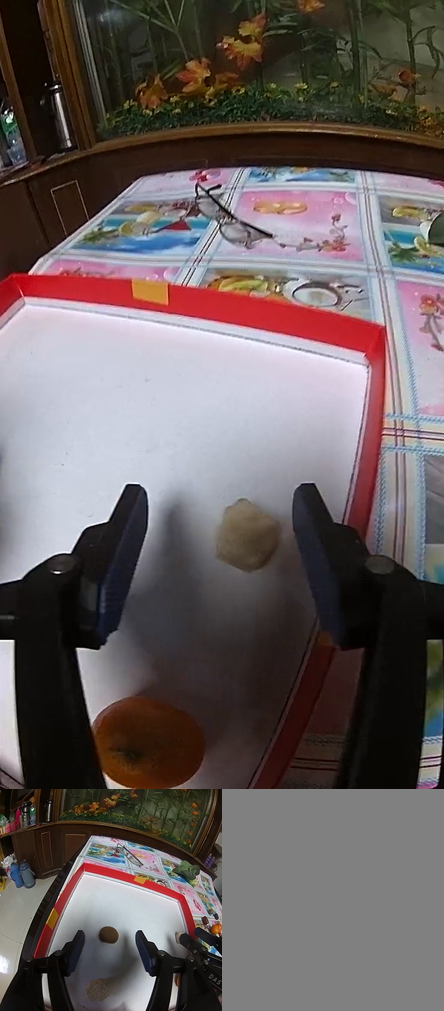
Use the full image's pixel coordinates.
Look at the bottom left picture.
Checking pixel (108, 846) against the brown fruit @ (108, 935), the one with less depth is the brown fruit @ (108, 935).
From the camera's viewpoint, the farther of pixel (124, 927) and the red-rimmed tray @ (128, 876) is the red-rimmed tray @ (128, 876).
Pixel (152, 871) appears at a camera distance of 31.1 cm.
When pixel (69, 919) and pixel (189, 883) are compared by distance to the camera, the closer is pixel (69, 919).
Pixel (90, 929) sits 14.0 cm from the camera.
Pixel (64, 884) is at a depth of 18.9 cm.
The vector from the red-rimmed tray @ (128, 876) to the brown fruit @ (108, 935) has a length of 12.4 cm.
